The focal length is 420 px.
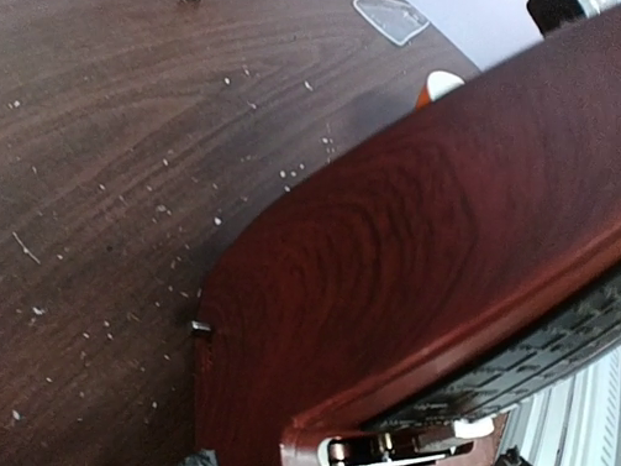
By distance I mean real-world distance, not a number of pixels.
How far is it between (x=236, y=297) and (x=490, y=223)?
0.284 feet

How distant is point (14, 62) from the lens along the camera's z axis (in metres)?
0.180

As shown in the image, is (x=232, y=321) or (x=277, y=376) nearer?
(x=277, y=376)

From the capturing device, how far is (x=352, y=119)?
29.9 cm

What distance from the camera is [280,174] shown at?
0.760 feet

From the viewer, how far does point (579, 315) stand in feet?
0.182

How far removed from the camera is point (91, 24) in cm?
22.4

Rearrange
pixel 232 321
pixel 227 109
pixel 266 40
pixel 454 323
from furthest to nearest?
pixel 266 40, pixel 227 109, pixel 232 321, pixel 454 323

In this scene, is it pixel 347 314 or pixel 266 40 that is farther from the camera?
pixel 266 40

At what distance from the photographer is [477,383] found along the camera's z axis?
0.236 ft

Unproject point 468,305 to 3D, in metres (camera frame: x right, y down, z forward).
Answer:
(0.025, 0.011, 0.061)

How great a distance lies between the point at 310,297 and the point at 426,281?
0.111 feet

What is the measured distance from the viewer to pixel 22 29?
7.64 inches

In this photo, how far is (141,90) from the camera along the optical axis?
0.214m

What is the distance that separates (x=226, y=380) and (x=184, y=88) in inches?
7.08

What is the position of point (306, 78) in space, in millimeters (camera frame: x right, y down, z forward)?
(-4, -116, 299)

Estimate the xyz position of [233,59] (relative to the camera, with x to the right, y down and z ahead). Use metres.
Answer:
(-0.054, -0.120, 0.270)

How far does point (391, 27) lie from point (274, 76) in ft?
0.826

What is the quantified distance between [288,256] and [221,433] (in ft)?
0.190

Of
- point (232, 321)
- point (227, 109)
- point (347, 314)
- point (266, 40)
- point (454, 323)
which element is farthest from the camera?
point (266, 40)

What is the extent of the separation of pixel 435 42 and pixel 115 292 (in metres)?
0.522

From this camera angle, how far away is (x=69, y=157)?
0.565 feet

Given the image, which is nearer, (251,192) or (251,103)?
(251,192)
